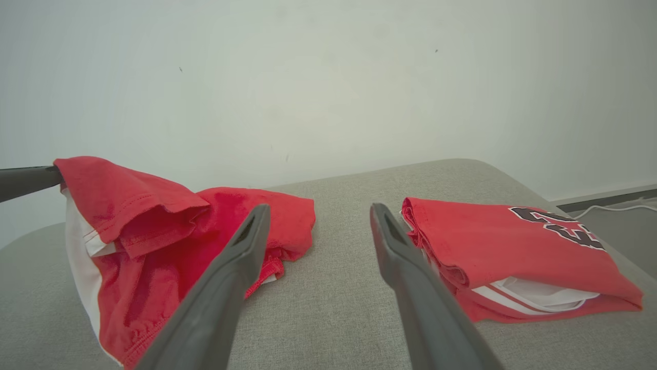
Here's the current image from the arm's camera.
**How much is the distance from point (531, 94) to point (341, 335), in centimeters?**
70.2

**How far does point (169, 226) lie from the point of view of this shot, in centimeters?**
23.4

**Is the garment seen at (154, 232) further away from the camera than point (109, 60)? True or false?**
false

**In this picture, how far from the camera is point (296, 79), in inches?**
21.8

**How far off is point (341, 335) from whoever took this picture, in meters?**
0.235

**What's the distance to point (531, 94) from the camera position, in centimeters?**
59.6

